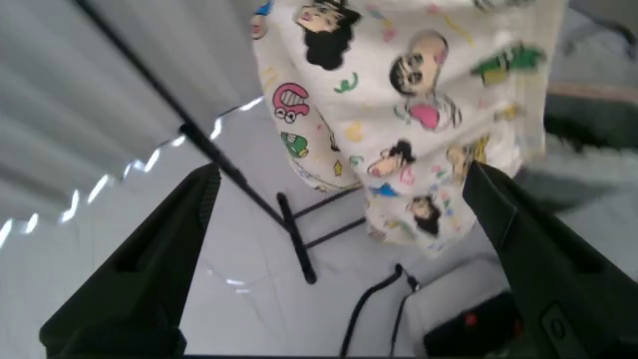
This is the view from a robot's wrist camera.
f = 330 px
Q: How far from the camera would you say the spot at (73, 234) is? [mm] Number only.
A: 1551
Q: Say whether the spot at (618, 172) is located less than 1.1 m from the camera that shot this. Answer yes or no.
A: Yes.
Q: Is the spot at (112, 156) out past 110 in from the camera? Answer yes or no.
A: No.
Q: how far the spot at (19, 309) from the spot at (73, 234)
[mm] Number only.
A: 363
